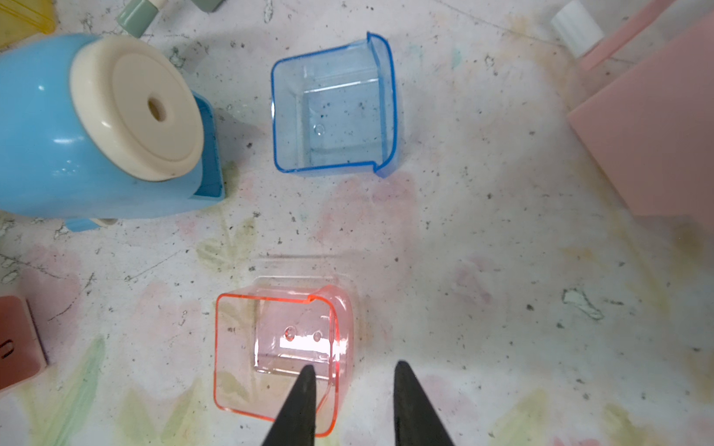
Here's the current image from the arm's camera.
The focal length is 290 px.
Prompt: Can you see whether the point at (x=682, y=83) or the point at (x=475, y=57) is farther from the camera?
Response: The point at (x=475, y=57).

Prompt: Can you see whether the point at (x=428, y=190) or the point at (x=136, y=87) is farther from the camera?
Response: The point at (x=428, y=190).

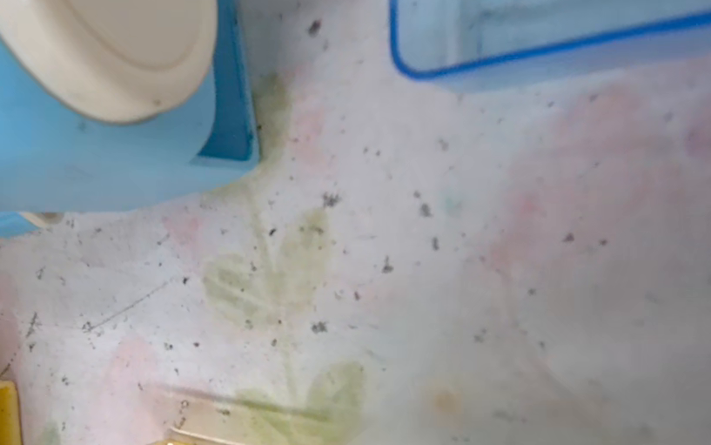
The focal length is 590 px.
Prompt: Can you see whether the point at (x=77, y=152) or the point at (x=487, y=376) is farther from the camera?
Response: The point at (x=487, y=376).

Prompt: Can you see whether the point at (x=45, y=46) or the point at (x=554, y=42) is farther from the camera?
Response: The point at (x=554, y=42).

